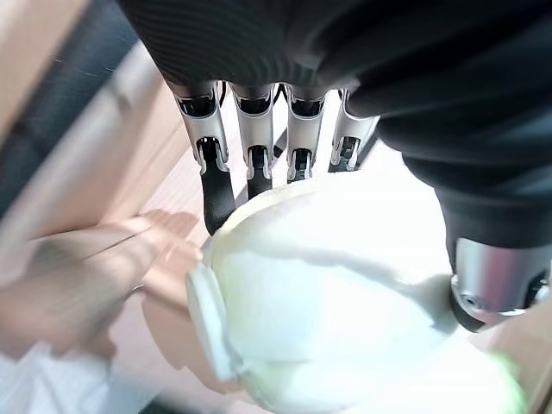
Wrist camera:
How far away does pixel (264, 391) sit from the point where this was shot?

Approximately 3.1 inches.

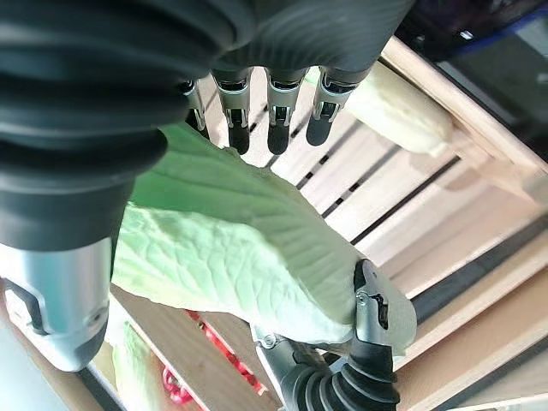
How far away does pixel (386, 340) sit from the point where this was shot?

Approximately 6.0 inches.

